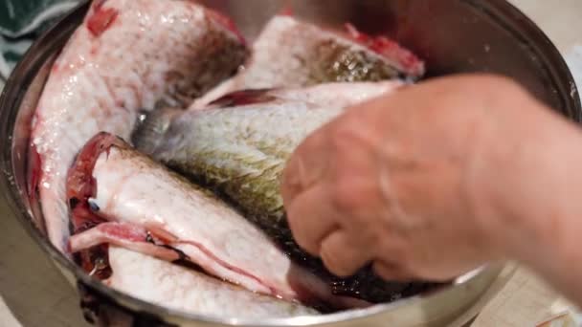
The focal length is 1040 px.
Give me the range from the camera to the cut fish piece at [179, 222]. Roughly 496 millimetres from the viewpoint.
